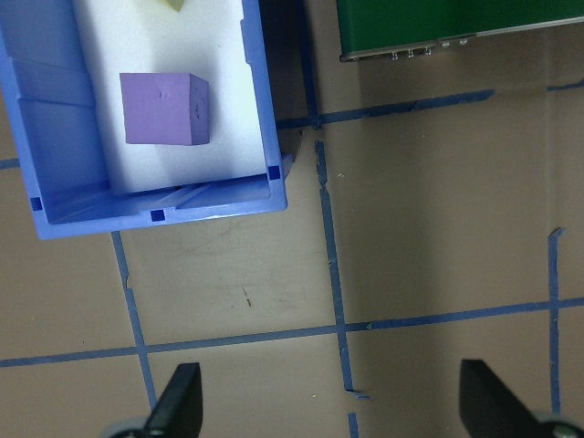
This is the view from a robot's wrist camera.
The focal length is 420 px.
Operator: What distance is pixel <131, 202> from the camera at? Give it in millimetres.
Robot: 401 millimetres.
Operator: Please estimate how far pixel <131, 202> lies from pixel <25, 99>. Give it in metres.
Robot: 0.121 metres.
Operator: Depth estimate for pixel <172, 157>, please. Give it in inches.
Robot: 16.5 inches.
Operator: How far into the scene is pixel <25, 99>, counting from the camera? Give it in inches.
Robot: 12.7 inches.
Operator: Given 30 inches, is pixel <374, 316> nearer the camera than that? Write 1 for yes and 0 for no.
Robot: 1
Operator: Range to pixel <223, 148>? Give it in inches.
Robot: 16.4 inches.
